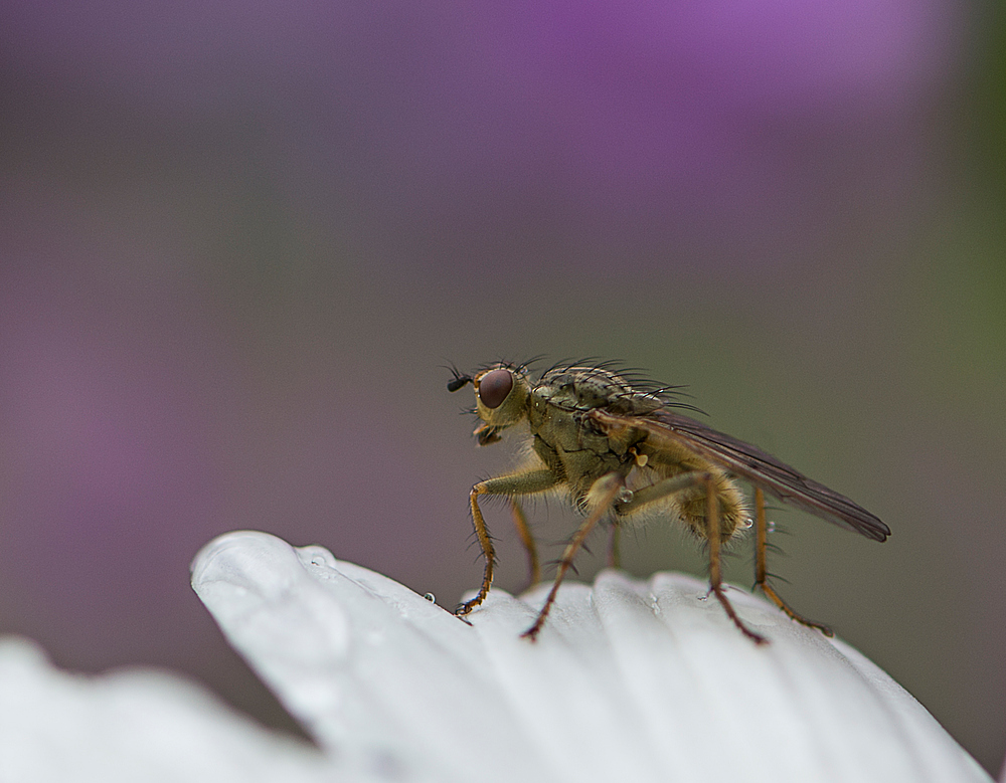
Distance of the fly at pixel 635,470 from the lens? Reply in plain English.
Answer: Maybe 0.041 metres.
Checking: how far is the spot at 719,479 from my camera right now? Reply in plain English.
Answer: Around 0.040 metres.
How far does the spot at 529,480 lie from the point of view of this shot? Reply in plain English.
Answer: It's roughly 0.042 metres from the lens.
How far does the camera sit from the spot at 520,470? Reply in plain English.
Answer: Somewhere near 0.043 metres.
what's the real distance the spot at 529,480 to the spot at 570,481
Reply in plain English.
Answer: 0.001 metres or so.
